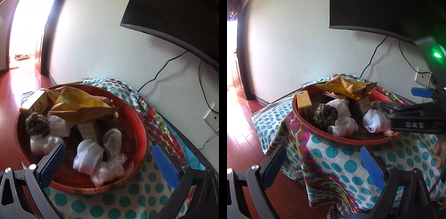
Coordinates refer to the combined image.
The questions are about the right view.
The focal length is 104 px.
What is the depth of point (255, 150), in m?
0.792
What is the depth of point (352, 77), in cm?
51.5
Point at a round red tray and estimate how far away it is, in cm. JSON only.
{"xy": [307, 127], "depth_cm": 19.0}
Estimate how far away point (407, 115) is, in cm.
9.4
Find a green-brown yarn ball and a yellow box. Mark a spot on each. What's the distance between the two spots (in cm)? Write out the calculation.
Green-brown yarn ball: at (325, 114), depth ≈ 20.4 cm
Yellow box: at (304, 104), depth ≈ 21.9 cm
Offset across the image ≈ 5.0 cm
Depth offset = 21.9 - 20.4 = 1.5 cm
Total distance = √(offset across the image² + depth offset²) = √(5.0² + 1.5²) = 5.2 cm
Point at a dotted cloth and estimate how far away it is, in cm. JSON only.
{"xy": [341, 161], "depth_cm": 17.2}
